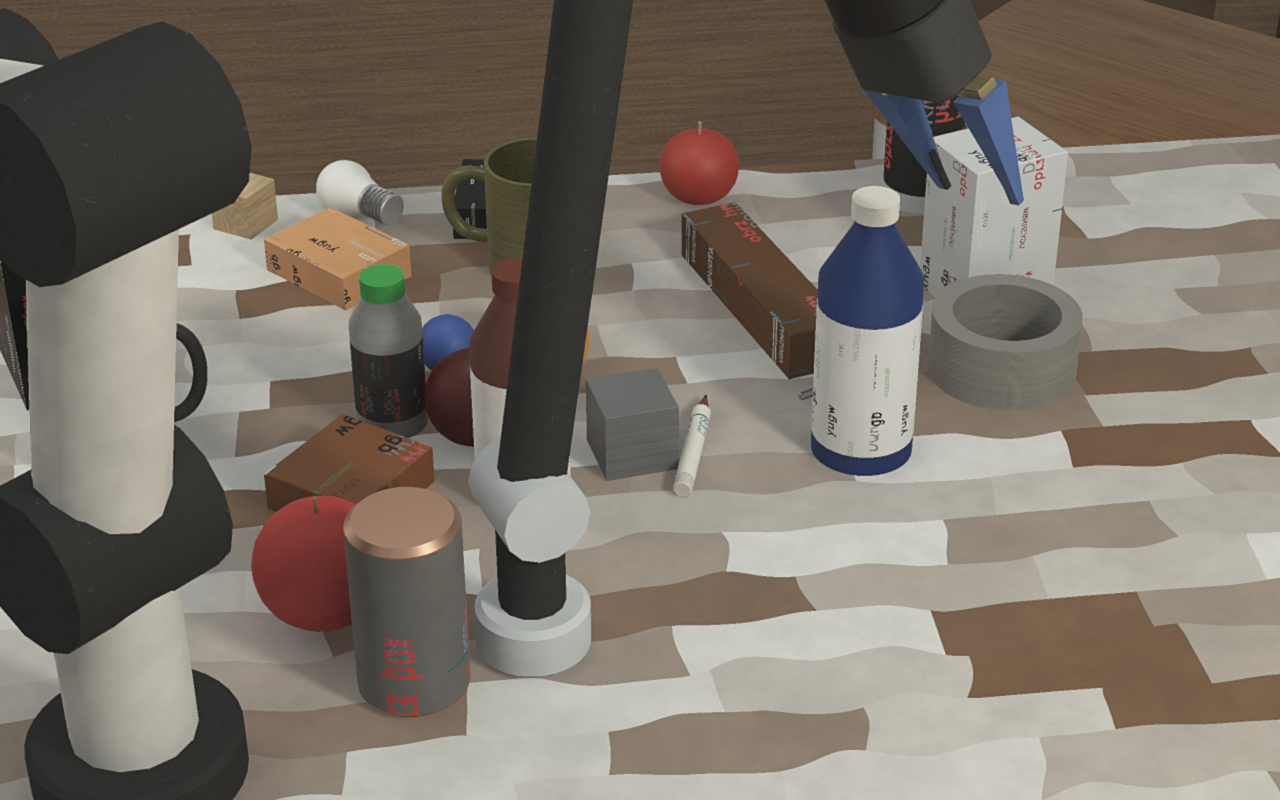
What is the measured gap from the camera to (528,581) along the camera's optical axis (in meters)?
1.358

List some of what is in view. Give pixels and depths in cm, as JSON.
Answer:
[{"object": "block", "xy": [632, 424], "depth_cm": 153.1}, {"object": "marker", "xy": [692, 449], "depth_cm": 155.9}]

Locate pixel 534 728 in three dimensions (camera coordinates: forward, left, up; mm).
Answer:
(1347, 61, -189)

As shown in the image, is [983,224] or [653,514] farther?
[983,224]

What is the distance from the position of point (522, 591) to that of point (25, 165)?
0.453m

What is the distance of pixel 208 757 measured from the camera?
1276 millimetres

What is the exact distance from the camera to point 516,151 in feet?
5.798

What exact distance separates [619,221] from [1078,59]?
0.965m

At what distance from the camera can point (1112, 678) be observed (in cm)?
138.2

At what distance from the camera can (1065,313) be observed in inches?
64.32

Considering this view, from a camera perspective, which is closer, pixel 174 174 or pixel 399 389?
pixel 174 174

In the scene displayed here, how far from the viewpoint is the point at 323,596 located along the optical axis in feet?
4.518

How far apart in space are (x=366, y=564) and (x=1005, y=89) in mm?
441

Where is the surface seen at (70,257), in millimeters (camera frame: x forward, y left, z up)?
(1021, 248, 62)

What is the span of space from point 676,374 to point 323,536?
364 mm

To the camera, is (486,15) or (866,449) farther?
(486,15)

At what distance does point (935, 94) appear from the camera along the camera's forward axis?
1.293m

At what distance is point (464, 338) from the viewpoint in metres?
1.636
